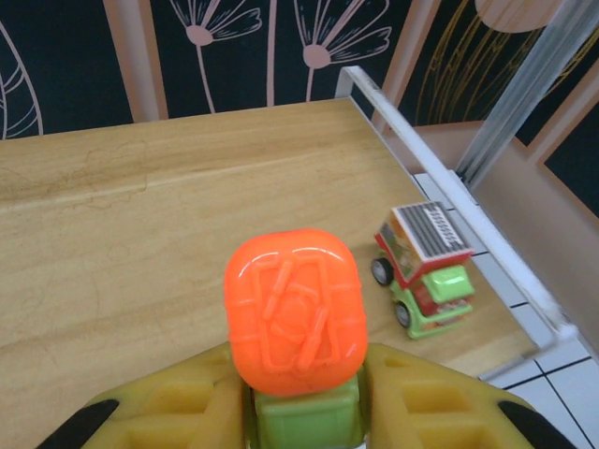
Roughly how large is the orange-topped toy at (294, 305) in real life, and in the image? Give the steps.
Actual span ≈ 3.0 cm
Opposite edges: (284, 232), (306, 393)
Apparent span = √((306 − 284)² + (393 − 232)²) = 162 px
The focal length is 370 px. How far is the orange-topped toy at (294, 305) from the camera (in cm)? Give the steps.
Distance = focal length × actual span ÷ apparent span = 370 × 3.0 ÷ 162 = 6.9 cm
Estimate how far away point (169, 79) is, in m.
0.438
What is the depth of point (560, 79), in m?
0.588
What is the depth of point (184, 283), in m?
0.165
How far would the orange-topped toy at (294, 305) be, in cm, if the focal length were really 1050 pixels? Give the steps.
Distance = focal length × actual span ÷ apparent span = 1050 × 3.0 ÷ 162 = 19.4 cm
